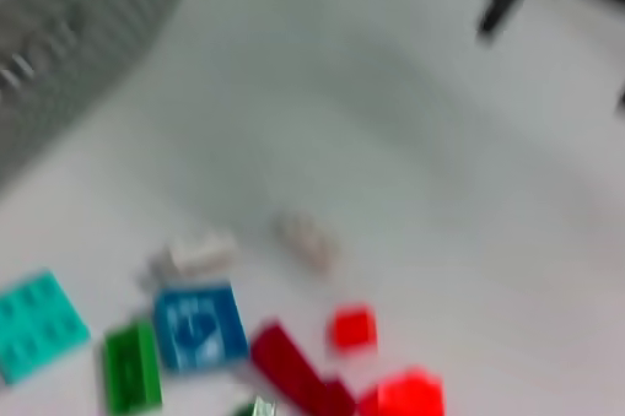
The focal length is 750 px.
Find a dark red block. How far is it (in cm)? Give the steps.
Location: (276, 356)
Edges: (273, 385), (306, 359)
Size in pixels = √((306 − 273)² + (385 − 359)²) = 42 px
Real size ≈ 1.7 cm
Distance = focal length × real size ÷ size in pixels = 750 × 1.7 ÷ 42 = 30.4 cm
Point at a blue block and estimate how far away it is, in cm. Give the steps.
Location: (28, 324)
Edges: (6, 290), (49, 361)
Size in pixels = √((49 − 6)² + (361 − 290)²) = 83 px
Real size ≈ 3.0 cm
Distance = focal length × real size ÷ size in pixels = 750 × 3.0 ÷ 83 = 27.1 cm
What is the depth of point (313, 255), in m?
0.342
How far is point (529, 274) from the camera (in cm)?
40.2
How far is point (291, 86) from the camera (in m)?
0.415
